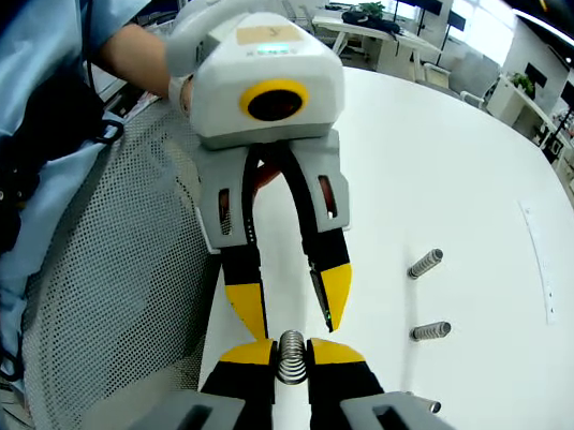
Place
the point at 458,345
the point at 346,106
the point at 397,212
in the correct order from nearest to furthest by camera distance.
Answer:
1. the point at 458,345
2. the point at 397,212
3. the point at 346,106

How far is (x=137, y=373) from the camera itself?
14.7 centimetres

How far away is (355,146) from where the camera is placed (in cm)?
36.1

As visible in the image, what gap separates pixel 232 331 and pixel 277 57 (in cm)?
23.1

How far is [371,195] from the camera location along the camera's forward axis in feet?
0.99

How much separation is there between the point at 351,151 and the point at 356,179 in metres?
0.06

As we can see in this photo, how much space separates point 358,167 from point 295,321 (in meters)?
0.24

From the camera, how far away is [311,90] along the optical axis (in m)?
0.08

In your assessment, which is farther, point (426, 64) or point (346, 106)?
point (426, 64)

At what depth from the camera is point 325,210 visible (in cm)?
13.5

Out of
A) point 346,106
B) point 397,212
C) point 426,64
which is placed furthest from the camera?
point 426,64

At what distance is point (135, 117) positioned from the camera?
0.599ft

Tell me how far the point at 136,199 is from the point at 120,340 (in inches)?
5.72

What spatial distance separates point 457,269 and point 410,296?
0.303ft

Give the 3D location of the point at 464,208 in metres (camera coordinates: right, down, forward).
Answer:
(0.293, -0.018, 0.292)

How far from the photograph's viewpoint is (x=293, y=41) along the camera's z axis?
70mm

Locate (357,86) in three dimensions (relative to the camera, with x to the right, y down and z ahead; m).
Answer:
(0.181, -0.343, 0.506)

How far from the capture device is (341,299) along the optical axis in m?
0.14

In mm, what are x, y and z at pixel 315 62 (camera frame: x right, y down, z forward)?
(10, -58, 72)

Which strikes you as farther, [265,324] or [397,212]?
[397,212]

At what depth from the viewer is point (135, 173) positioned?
0.20 meters

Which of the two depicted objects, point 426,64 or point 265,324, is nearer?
point 265,324

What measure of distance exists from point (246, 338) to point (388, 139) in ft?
1.29
